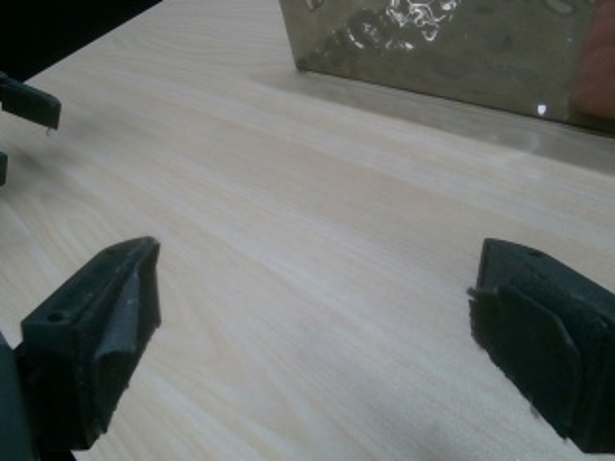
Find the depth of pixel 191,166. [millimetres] ~270 mm
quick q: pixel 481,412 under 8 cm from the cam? nope
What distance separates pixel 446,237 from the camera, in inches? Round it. ~8 in
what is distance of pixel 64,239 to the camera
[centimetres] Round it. ~25 cm
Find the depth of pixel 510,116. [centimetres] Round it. ~24 cm
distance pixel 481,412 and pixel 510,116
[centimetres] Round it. ~16 cm
